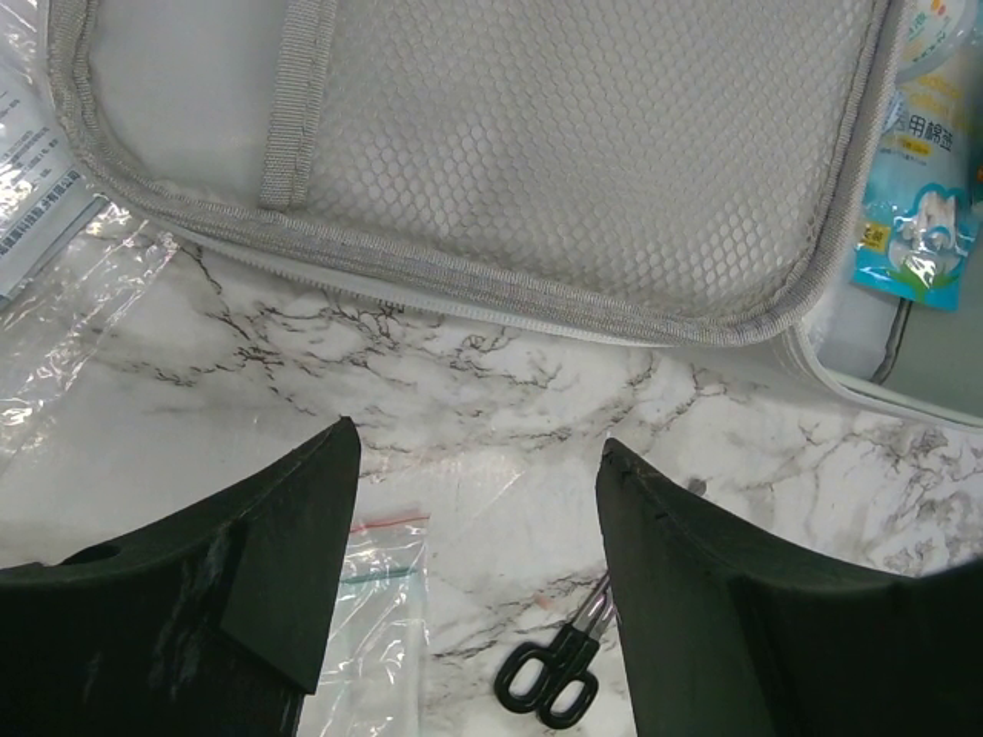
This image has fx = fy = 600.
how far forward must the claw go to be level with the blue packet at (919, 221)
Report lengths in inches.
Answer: Around 7.3 in forward.
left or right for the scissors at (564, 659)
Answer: Should be right.
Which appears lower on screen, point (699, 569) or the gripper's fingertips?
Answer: Point (699, 569) is lower in the camera image.
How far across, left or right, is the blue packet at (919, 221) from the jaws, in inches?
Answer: About 9.1 in to the right, I think.
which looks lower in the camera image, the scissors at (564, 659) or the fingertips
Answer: The scissors at (564, 659) is lower in the camera image.
